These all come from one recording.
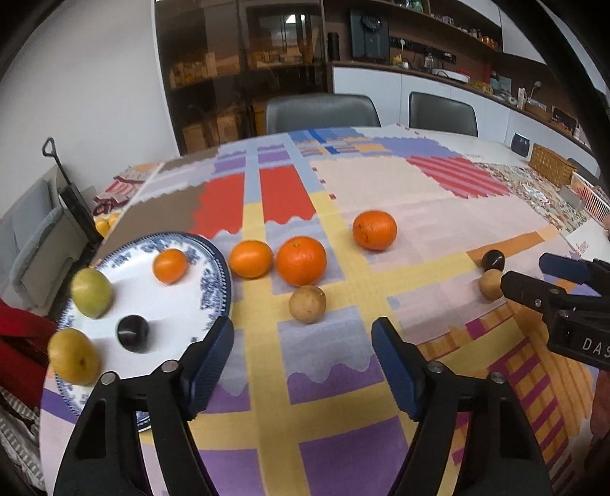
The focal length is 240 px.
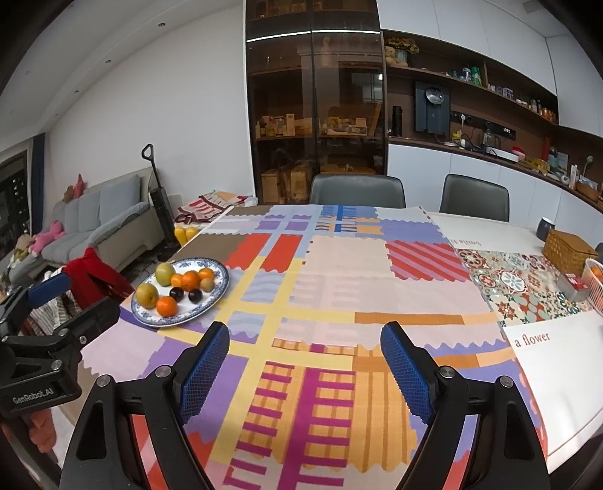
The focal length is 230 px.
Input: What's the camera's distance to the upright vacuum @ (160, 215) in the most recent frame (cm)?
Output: about 178.9 cm
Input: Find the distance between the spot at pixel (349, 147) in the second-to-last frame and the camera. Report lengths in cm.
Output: about 44.9 cm
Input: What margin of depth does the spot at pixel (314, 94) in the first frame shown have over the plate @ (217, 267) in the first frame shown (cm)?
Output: about 40.5 cm
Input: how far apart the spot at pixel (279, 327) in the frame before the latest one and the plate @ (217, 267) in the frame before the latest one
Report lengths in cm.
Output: about 7.6 cm
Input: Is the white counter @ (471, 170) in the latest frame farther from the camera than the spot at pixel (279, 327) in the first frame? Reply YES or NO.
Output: YES
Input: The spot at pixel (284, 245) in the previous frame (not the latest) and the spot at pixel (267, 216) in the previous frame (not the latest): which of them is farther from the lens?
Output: the spot at pixel (267, 216) in the previous frame (not the latest)
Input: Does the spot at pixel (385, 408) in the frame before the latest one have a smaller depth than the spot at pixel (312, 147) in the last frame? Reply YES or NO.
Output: YES
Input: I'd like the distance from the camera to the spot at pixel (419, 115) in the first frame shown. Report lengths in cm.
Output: about 72.8 cm
